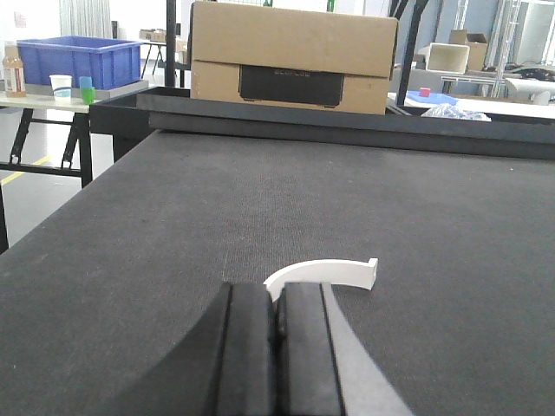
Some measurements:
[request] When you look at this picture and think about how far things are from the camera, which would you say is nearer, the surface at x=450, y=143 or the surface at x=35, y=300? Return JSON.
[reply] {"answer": "surface at x=35, y=300"}
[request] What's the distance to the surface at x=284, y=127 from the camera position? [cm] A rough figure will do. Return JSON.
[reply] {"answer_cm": 99}
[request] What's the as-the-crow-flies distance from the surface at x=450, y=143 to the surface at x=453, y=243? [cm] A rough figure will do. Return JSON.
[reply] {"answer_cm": 53}
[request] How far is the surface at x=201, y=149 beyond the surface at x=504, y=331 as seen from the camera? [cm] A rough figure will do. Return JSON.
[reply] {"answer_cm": 50}
